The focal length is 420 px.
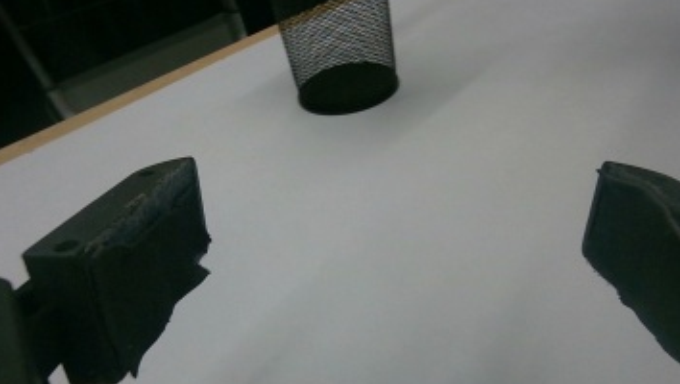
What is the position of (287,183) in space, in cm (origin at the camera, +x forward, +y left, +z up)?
(25.7, 3.2, 0.5)

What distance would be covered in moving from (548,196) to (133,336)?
7.67 inches

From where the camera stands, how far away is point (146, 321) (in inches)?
2.91

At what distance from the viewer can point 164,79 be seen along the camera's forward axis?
20.08 inches

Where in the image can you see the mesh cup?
(340, 37)

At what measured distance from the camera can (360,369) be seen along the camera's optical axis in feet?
0.502

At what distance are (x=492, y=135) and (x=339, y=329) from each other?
0.159m

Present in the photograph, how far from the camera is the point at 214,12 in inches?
70.80

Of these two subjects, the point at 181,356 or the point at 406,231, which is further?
the point at 406,231

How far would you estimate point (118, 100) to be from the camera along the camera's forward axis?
48.5cm

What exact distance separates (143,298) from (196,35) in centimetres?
188.5

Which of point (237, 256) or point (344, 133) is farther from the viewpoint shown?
point (344, 133)

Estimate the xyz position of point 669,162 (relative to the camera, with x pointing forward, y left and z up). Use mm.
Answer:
(207, -173, 16)

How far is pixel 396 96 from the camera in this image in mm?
320

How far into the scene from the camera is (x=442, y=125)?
275 millimetres

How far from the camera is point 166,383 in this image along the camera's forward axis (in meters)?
0.165

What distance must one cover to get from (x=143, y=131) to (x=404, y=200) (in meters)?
0.250

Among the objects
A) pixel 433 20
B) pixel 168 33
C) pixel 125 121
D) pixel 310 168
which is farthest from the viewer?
pixel 168 33
